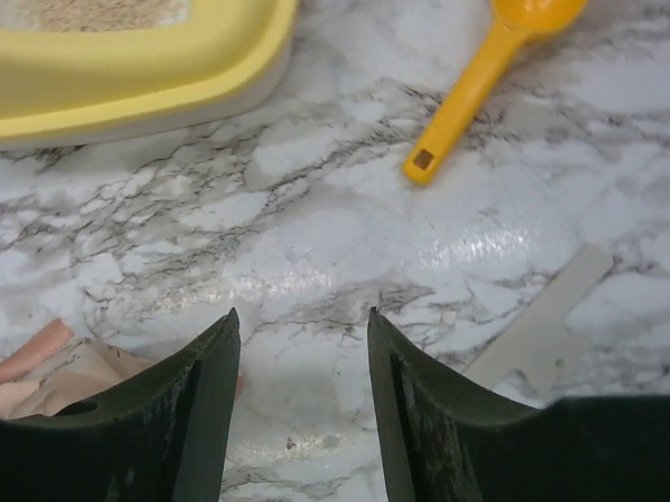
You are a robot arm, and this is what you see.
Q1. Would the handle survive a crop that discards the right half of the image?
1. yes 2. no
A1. 2

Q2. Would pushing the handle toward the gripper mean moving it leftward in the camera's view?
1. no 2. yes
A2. 2

